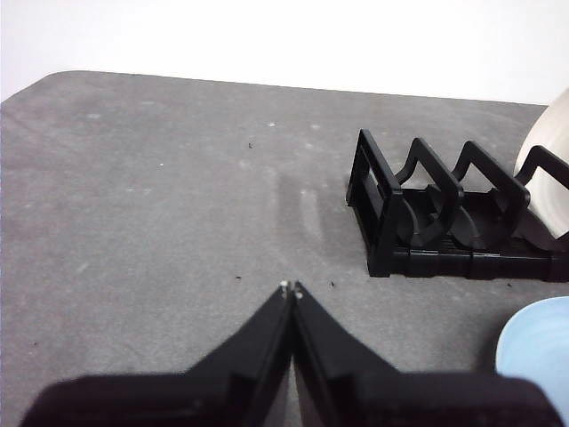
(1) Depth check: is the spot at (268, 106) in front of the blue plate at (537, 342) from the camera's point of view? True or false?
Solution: false
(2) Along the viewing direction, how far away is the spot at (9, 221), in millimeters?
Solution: I'd estimate 333 millimeters.
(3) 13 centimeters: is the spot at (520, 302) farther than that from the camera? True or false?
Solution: true
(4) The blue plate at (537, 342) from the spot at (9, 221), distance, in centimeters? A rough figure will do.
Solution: About 41 centimeters apart.
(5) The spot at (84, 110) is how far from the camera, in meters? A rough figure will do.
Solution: Maybe 0.55 meters.
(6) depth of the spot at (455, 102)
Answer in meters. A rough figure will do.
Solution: 0.76 meters or so.
